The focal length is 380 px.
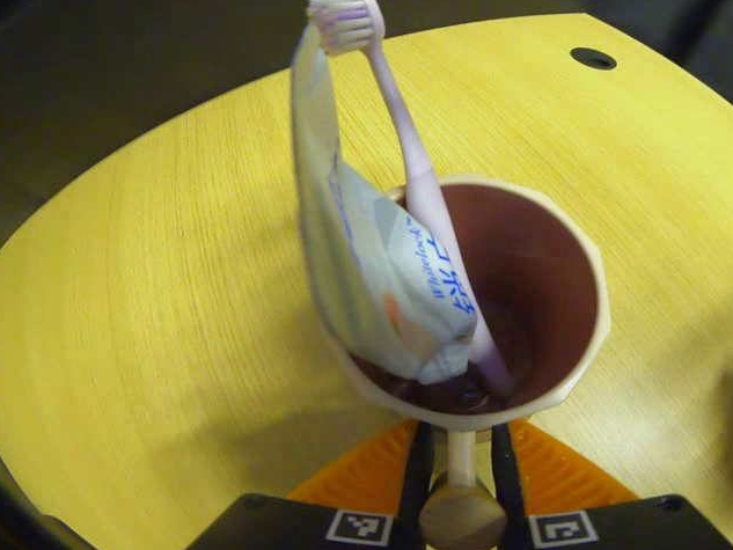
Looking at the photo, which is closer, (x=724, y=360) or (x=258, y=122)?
(x=724, y=360)

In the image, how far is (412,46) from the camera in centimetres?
34.9

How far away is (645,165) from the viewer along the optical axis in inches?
9.46

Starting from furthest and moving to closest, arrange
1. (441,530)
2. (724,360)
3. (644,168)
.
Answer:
(644,168) > (724,360) > (441,530)

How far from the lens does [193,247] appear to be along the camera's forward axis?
0.906ft

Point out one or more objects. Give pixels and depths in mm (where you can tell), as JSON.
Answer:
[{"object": "pale toothbrush", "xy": [426, 196], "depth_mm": 104}, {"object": "beige cup", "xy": [527, 295], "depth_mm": 136}, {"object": "white toothpaste tube", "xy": [371, 270], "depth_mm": 81}, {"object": "handle", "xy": [461, 501]}, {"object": "wooden desktop", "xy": [167, 237], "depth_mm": 286}]

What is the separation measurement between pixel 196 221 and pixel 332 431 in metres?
0.210

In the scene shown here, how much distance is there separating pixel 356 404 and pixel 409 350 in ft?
0.449

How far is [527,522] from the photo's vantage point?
60mm

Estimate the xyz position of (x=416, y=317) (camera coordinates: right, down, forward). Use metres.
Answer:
(0.012, 0.012, 0.088)

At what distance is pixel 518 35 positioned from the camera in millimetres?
341

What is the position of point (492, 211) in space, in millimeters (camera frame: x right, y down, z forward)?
(40, -23, 112)

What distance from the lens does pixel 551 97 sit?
28.8cm

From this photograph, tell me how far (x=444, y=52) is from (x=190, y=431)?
0.463 meters

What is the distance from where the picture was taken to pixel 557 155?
0.845ft

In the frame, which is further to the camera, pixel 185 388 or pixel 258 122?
pixel 258 122

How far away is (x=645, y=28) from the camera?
1.107 ft

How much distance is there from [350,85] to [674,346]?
387mm
